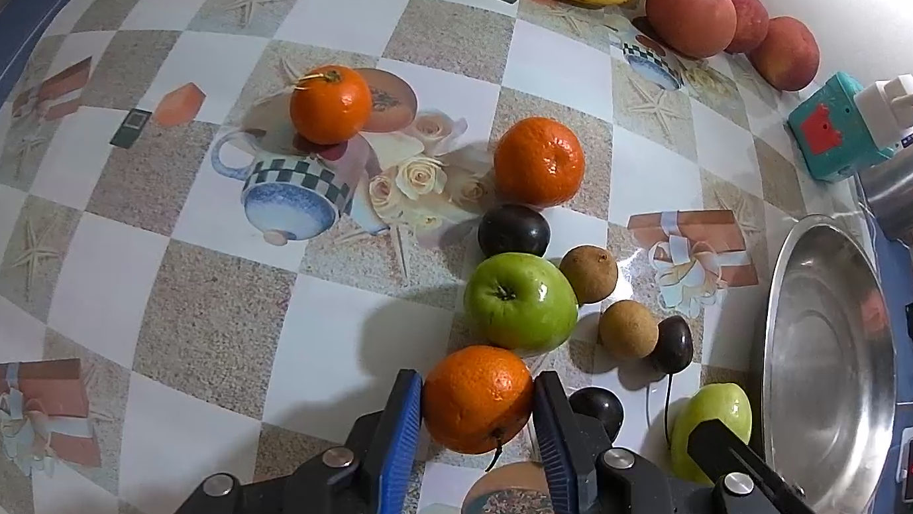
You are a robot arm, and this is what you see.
width of the green apple at (519, 298) (centimetres): 3.9
measured depth of the green apple at (519, 298) (centimetres): 13.2
